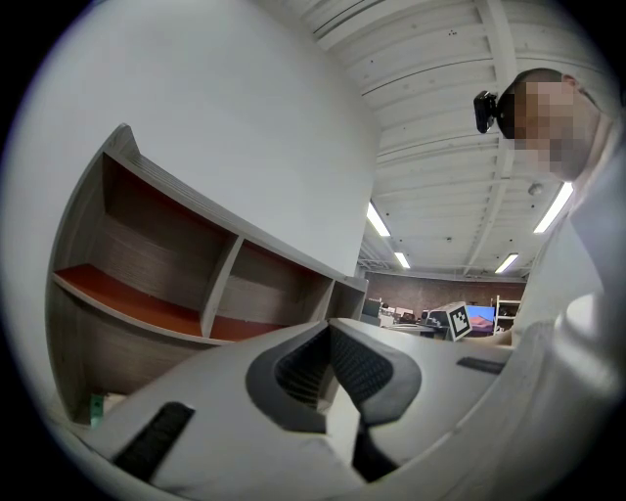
Input: Measure the straight-line distance from the surface at (282, 297) to the surface at (295, 292).
A: 5.7cm
B: 10.5cm
C: 35.1cm
D: 19.2cm
Output: A
Input: Depth of the surface at (393, 190) from the viewer?
A: 114.7cm
B: 201.6cm
Output: B
Input: Give me the range from the camera to the surface at (230, 168).
A: 47.9cm
B: 32.8cm
C: 69.9cm
Output: B
